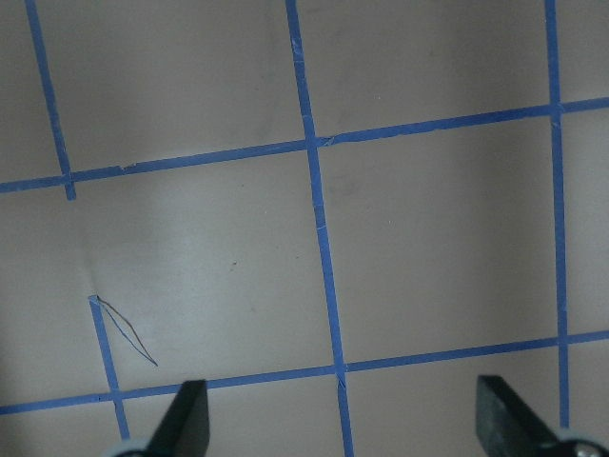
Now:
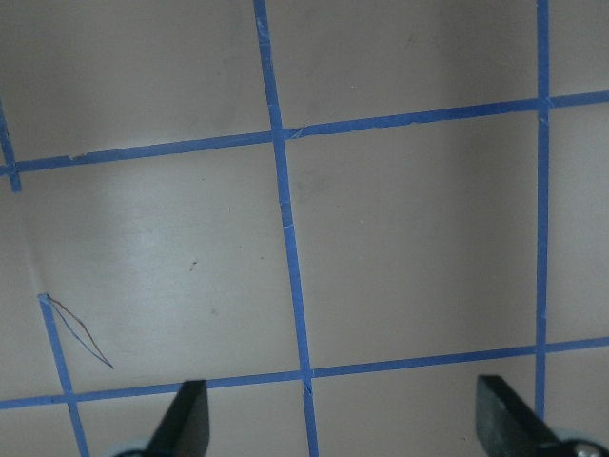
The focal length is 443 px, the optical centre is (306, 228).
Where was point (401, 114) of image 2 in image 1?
[424, 122]
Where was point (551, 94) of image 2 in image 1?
[562, 100]
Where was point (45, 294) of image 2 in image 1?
[95, 296]
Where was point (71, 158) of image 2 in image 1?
[122, 168]
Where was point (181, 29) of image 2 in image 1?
[223, 49]
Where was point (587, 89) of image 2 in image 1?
[595, 95]
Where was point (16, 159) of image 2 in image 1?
[72, 170]
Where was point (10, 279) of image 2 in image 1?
[63, 282]
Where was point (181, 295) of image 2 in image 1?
[221, 294]
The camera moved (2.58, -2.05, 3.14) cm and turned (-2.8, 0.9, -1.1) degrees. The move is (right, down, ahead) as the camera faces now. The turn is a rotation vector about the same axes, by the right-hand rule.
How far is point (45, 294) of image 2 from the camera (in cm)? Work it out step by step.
In image 1: (95, 296)
Lens distortion: small
With the camera's turn undone = (95, 296) rotated by (2.8, -0.9, 1.1) degrees = (87, 270)
Shift in x = 87 − 45 = 42 px
Pixels from centre = 87 − 306 = -219 px
Depth = (focal length × move right − pixels from centre × move ahead) ÷ shift = (443 × 2.58 − (-219) × 3.14) ÷ 42 = (1142.94 − (-687.66)) ÷ 42 = 1830.6 ÷ 42 = 43.6 cm
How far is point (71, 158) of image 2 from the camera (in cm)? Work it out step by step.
In image 1: (122, 168)
Lens distortion: small
With the camera's turn undone = (122, 168) rotated by (2.8, -0.9, 1.1) degrees = (114, 142)
Shift in x = 114 − 71 = 43 px
Pixels from centre = 114 − 306 = -192 px
Depth = (focal length × move right − pixels from centre × move ahead) ÷ shift = (443 × 2.58 − (-192) × 3.14) ÷ 43 = (1142.94 − (-602.88)) ÷ 43 = 1745.82 ÷ 43 = 40.6 cm
